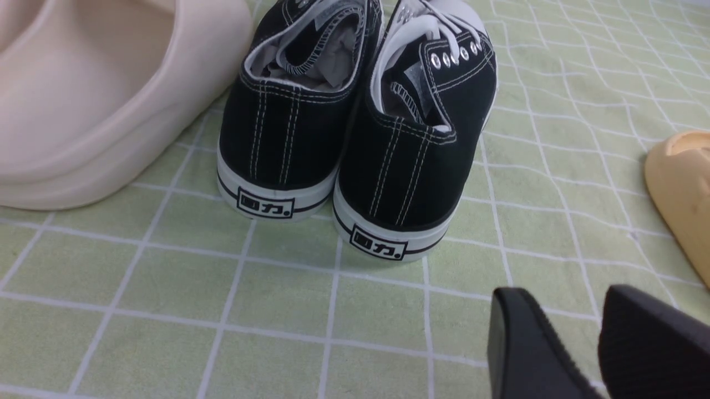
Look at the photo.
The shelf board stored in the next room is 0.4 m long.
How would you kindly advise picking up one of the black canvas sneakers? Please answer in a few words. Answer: Grip it gently by the heel
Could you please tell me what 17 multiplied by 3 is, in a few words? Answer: It is 51
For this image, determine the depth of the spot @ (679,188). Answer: around 35.3 centimetres
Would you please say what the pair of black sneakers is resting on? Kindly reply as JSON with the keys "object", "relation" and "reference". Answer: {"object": "pair of black sneakers", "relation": "on", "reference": "light green surface with white grid lines"}
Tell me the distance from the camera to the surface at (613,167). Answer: around 40.0 centimetres
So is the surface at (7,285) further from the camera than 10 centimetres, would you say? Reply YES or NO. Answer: YES
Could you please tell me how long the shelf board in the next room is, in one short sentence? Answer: The shelf board is 0.4 m long.
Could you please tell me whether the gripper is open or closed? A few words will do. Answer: Open, at least partly
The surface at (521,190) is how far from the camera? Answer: around 35.3 centimetres
